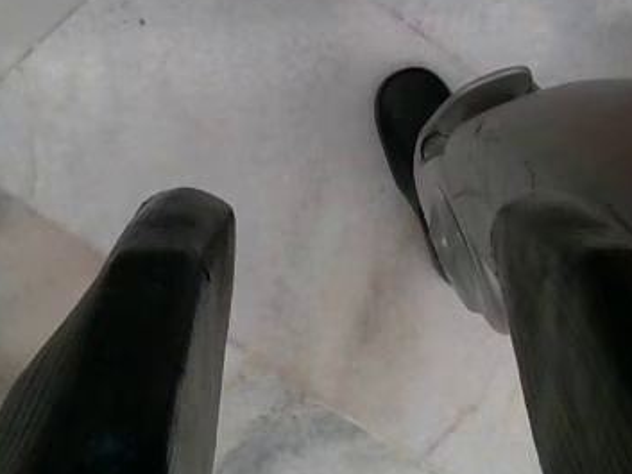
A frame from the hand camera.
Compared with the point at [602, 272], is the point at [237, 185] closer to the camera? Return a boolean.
False

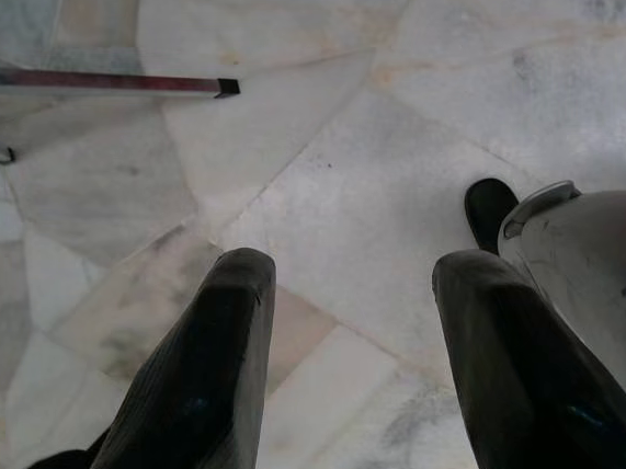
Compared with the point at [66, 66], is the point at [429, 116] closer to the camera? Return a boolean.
True

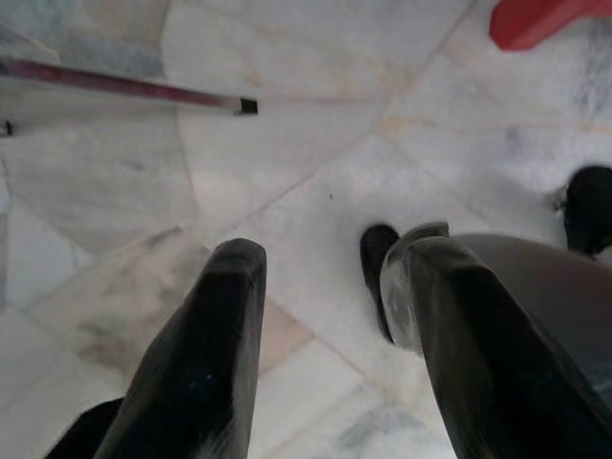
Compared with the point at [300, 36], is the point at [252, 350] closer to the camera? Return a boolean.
True

